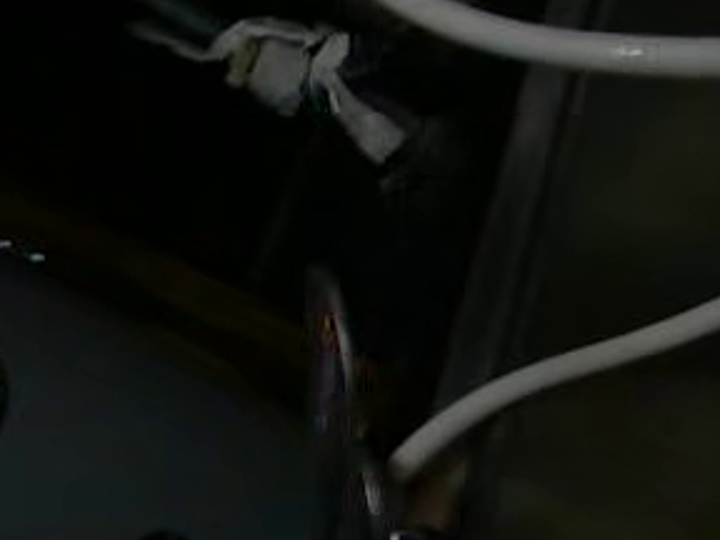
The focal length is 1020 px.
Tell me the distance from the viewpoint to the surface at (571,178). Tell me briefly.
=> Along the camera's viewing axis, the surface at (571,178) is 436 millimeters out.
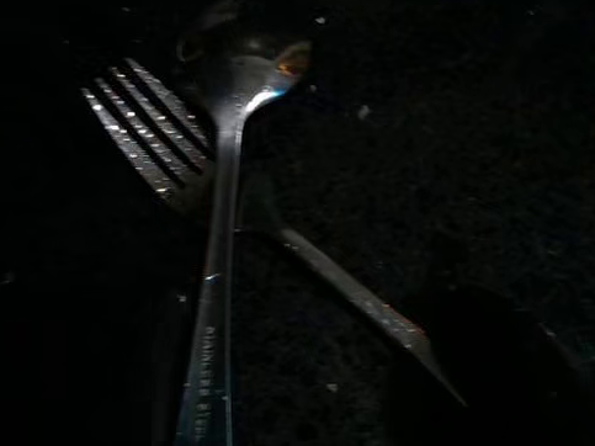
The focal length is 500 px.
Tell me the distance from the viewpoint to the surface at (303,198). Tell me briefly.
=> Along the camera's viewing axis, the surface at (303,198) is 119 millimeters out.
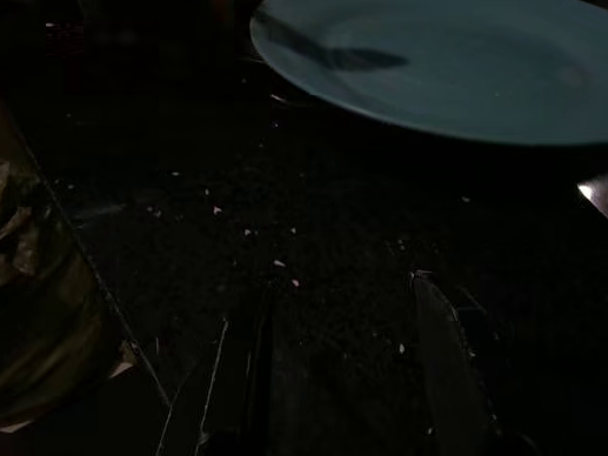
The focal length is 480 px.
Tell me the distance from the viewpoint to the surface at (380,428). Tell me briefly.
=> Along the camera's viewing axis, the surface at (380,428) is 125 millimeters out.
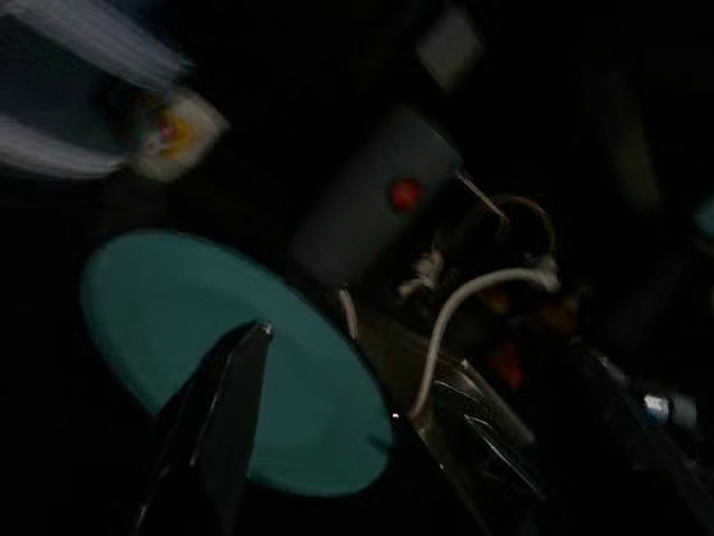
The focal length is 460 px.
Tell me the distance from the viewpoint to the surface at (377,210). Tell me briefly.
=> Along the camera's viewing axis, the surface at (377,210) is 571 millimeters out.
